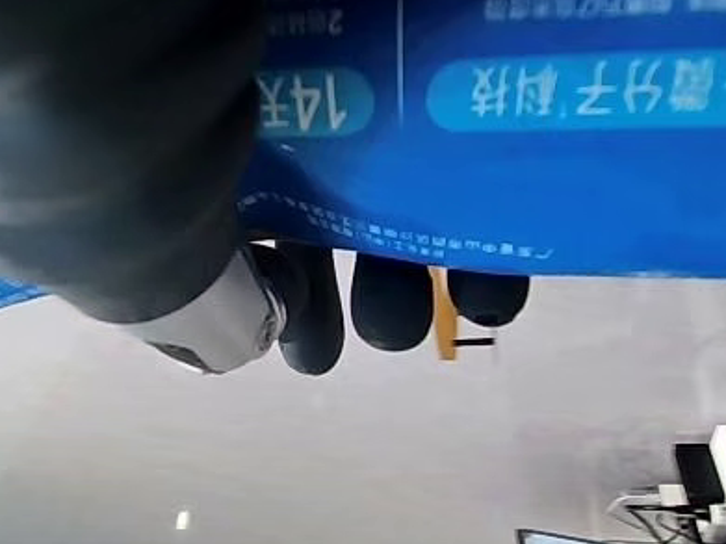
The distance from the camera to point <246, 355> is four inches.
The estimated distance from point <721, 151> to point <246, 355> is three inches.
Point <270, 307> sits four inches from the camera.
From the lens, point <433, 41> is about three inches away.
Of the two, point <611, 225> and point <247, 54>, the farther is point <611, 225>.
The z-distance from the camera to point <721, 151> is three inches.
